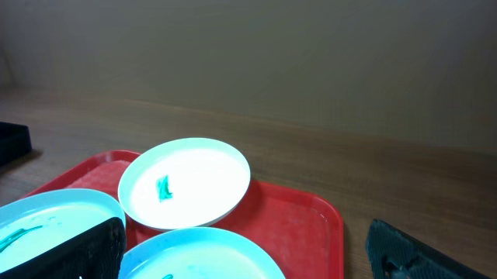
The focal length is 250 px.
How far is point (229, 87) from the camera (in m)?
0.631
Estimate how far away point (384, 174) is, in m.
0.443
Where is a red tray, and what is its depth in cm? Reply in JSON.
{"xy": [285, 218], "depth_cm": 34.0}
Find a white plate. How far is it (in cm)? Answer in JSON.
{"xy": [204, 166], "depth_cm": 42.0}
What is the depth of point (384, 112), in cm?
55.2
